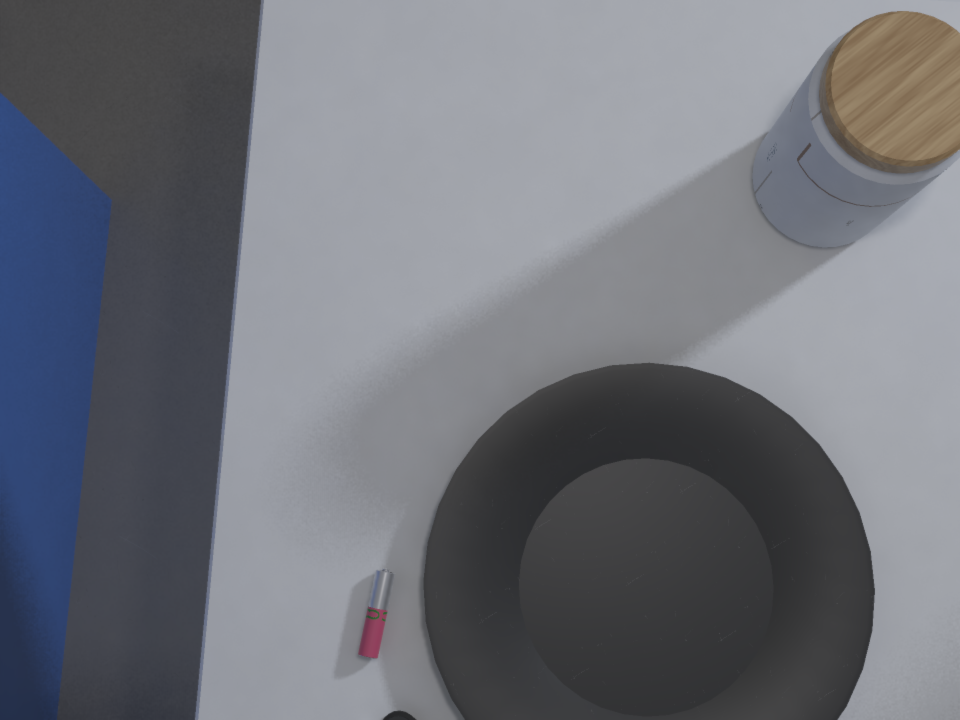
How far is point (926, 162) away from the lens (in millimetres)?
582

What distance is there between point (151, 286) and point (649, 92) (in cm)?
75.4

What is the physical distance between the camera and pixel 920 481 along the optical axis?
0.711 m

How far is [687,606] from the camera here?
698mm

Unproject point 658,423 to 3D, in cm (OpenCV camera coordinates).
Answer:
(9.3, 3.3, 70.5)

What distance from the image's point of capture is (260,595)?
70.2 centimetres

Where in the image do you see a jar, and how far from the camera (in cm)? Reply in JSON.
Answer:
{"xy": [863, 130], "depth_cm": 58.2}

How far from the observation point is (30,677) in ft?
3.986

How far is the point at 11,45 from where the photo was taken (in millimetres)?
1397

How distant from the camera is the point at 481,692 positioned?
68.2 centimetres

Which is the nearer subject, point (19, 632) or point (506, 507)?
point (506, 507)

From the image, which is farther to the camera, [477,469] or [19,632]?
[19,632]

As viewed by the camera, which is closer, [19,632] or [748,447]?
[748,447]

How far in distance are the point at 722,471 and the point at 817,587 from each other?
0.075 metres

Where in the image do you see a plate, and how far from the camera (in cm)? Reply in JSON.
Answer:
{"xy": [648, 558], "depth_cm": 70.1}

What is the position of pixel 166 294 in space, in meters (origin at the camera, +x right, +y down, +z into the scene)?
(-0.315, -0.066, 1.360)

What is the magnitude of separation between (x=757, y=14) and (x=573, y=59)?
10.5 centimetres

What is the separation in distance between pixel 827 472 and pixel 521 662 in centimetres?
18.5

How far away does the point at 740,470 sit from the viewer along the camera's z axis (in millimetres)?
703
